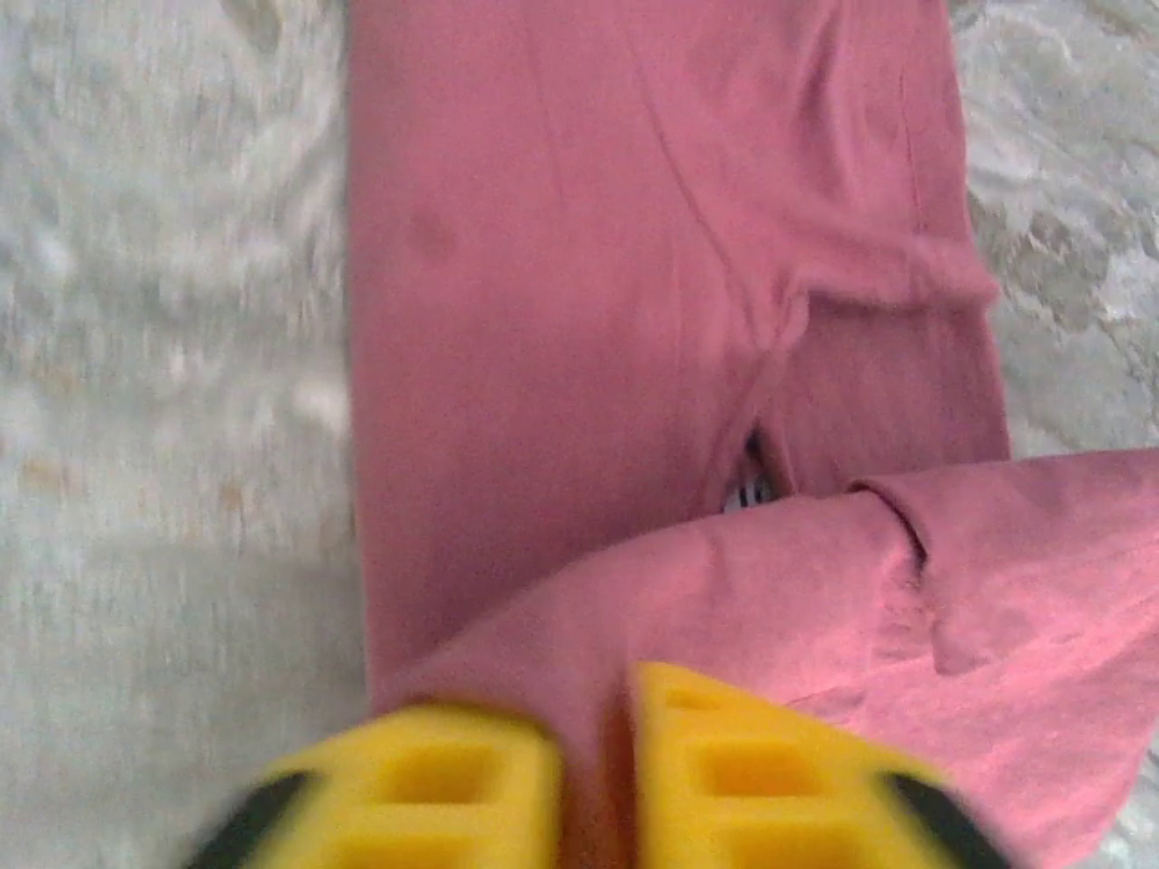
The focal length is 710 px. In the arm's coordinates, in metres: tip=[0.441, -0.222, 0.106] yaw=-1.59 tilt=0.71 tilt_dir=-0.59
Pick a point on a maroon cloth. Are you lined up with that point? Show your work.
Maroon cloth: at (960, 614)
Where the gripper would land if lowered vertically: (455, 627)
Gap right in the picture ≈ 0.085 m
Gap up in the picture ≈ 0.006 m
Picture right, in the arm's axes = (cos(yaw), sin(yaw)) = (cos(-1.59), sin(-1.59)) = (-0.019, -1.000)
Picture up, in the arm's axes = (-sin(yaw), cos(yaw)) = (1.000, -0.019)
Move = gap right * picture right + gap up * picture up = 0.085 * (-0.019, -1.000) + 0.006 * (1.000, -0.019) = (0.004, -0.085) m
New position = tip + move = (0.441, -0.222) + (0.004, -0.085) = (0.445, -0.307) m
Distance to move = sqrt(0.004^2 + (-0.085)^2) = 0.085 m
Lined up (within 0.02 m)? 0.085 >= 0.02, so no
